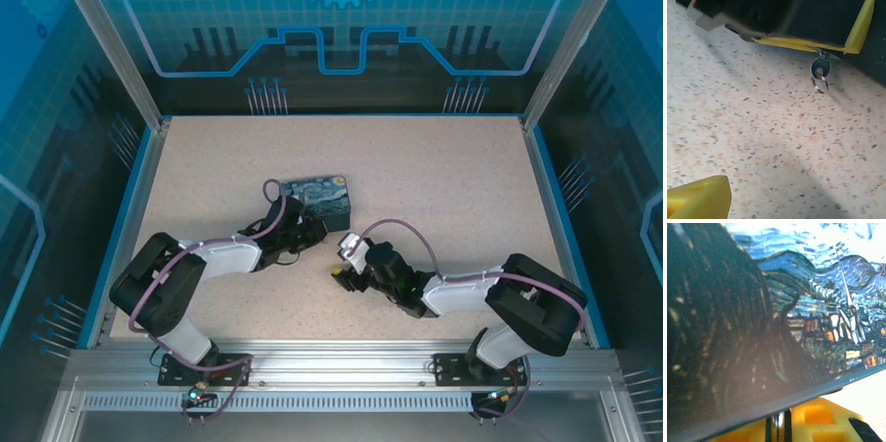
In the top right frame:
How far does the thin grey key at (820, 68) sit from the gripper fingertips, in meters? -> About 0.080 meters
